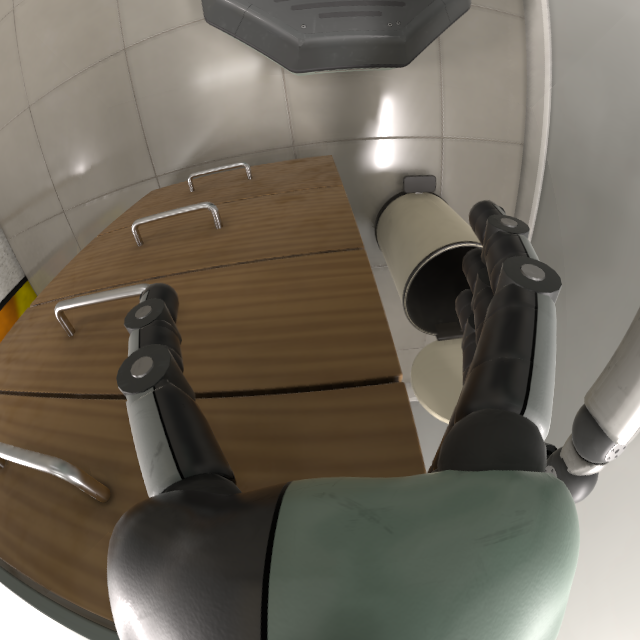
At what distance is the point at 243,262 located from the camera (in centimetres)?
30.6

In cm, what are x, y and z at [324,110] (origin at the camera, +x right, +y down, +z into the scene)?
(1.1, -52.7, 66.9)

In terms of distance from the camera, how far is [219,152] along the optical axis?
72.7 cm

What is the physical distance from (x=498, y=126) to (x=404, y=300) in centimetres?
60.8

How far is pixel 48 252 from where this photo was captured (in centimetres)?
85.8

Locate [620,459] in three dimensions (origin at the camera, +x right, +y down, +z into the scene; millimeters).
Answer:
(700, 325, 437)

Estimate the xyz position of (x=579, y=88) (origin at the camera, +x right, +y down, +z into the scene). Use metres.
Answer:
(0.605, -0.540, 0.405)

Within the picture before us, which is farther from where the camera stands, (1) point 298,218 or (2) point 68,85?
(2) point 68,85

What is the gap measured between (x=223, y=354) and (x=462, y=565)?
0.20 meters

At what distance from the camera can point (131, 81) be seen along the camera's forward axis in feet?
1.83

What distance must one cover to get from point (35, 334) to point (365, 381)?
1.217 feet

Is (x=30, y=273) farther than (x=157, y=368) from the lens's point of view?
Yes

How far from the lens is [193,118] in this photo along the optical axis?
2.155 feet

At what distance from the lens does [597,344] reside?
554 mm

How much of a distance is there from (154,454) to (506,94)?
102.1 cm

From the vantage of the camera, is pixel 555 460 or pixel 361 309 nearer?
pixel 361 309

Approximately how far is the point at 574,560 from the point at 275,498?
0.04 m

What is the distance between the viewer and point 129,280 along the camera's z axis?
1.033 ft

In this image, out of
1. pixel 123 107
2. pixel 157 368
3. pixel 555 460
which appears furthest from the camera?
pixel 123 107

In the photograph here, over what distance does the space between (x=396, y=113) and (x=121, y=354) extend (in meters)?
0.81

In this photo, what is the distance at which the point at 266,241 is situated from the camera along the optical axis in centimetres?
33.4

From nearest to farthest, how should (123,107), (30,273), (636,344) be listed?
(636,344)
(123,107)
(30,273)

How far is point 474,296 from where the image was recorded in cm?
11.5
